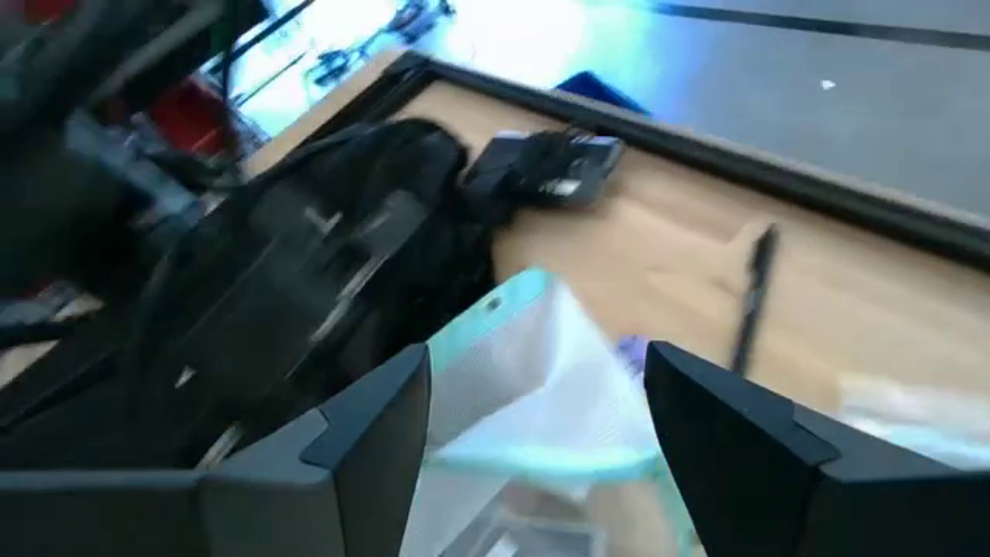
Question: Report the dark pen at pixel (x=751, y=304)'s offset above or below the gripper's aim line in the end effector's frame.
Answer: down 3.3 inches

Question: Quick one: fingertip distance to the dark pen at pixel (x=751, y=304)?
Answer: 11.6 inches

